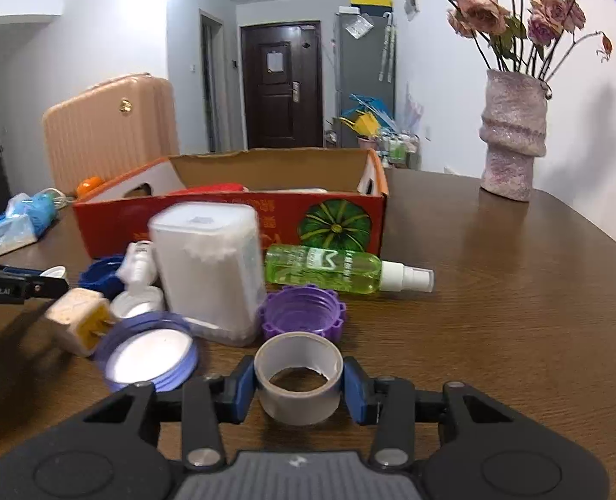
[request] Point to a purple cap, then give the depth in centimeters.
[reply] (302, 311), 19.7 centimeters
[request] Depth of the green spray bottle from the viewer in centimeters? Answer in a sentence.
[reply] Seen from the camera, the green spray bottle lies at a depth of 22.8 centimeters.
